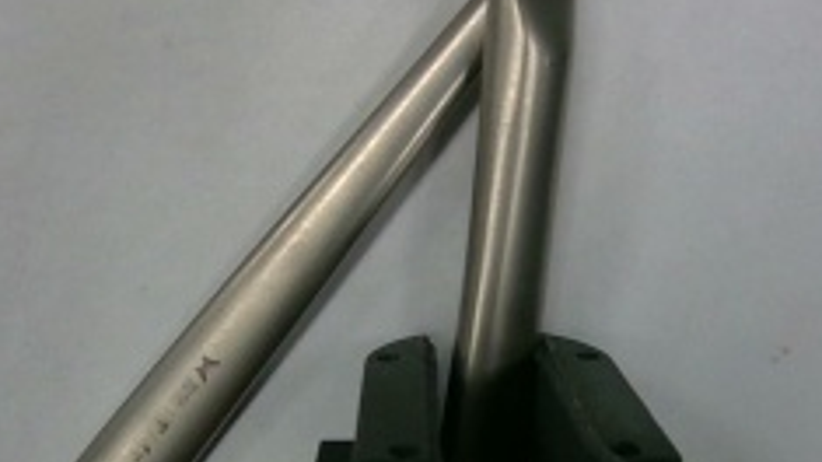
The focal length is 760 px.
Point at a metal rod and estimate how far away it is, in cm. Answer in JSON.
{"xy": [148, 446], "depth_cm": 10.9}
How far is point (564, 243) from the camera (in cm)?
10.7
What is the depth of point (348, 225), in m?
0.106
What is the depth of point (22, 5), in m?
0.102
